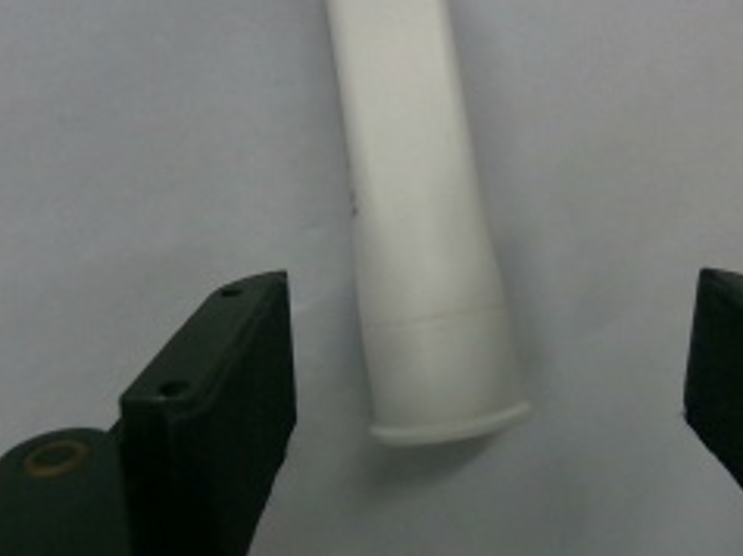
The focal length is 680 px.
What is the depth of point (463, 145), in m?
0.108
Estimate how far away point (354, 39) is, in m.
0.106
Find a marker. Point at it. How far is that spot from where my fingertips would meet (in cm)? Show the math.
Where the fingertips would meet: pixel (494, 314), depth: about 11.4 cm
Marker: pixel (426, 176), depth: about 10.6 cm
Ahead = object depth - fingertip depth = 10.6 - 11.4 = -0.8 cm
Right of the fingertips: about -1.1 cm
Down from the fingertips: about -2.2 cm
Total distance = sqrt(ahead^2 + right^2 + down^2) = sqrt((-0.8)^2 + (-1.1)^2 + (-2.2)^2) = 2.6 cm
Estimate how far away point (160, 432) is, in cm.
6.3
